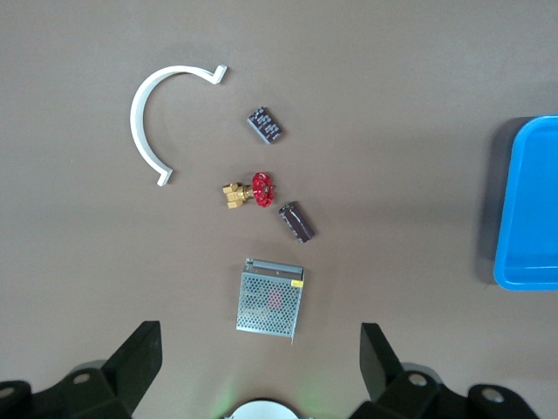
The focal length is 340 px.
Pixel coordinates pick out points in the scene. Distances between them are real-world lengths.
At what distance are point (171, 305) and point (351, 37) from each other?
0.525m

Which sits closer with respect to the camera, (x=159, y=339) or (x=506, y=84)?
(x=159, y=339)

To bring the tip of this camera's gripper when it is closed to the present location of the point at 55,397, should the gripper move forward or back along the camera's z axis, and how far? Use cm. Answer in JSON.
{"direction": "back", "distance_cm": 6.4}

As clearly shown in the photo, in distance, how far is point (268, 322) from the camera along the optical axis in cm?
57.0

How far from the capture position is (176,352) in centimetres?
64.2

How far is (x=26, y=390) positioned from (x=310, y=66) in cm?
46.9

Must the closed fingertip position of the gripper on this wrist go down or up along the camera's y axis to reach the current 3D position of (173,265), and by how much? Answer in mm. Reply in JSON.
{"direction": "down", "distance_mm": 29}

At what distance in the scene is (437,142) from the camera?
19.42 inches

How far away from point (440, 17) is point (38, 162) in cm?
63.7

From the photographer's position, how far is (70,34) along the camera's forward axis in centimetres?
47.9

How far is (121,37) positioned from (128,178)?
204 mm

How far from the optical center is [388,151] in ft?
1.646

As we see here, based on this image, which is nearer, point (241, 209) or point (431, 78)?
point (431, 78)

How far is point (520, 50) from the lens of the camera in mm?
450

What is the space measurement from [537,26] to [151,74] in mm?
529

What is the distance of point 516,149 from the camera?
0.453 meters

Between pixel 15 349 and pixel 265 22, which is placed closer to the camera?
pixel 265 22

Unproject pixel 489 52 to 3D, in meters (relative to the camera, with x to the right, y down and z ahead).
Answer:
(0.281, -0.217, 0.453)

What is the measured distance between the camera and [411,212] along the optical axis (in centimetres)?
52.9

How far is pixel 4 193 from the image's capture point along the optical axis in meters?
0.562

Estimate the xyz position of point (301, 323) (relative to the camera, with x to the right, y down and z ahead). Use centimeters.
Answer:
(3.5, 19.7, 60.4)

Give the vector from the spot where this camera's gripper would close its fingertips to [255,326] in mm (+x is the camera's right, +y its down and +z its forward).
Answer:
(-34, 131, 412)

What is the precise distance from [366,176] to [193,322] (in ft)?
1.315

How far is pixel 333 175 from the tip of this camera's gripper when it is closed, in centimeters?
38.4

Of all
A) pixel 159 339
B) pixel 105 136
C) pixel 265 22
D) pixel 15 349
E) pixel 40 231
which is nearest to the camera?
pixel 159 339

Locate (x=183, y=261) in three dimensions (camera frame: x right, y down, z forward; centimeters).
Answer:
(-16.9, 8.3, 58.1)

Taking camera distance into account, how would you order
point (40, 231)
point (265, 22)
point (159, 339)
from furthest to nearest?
point (40, 231) → point (265, 22) → point (159, 339)
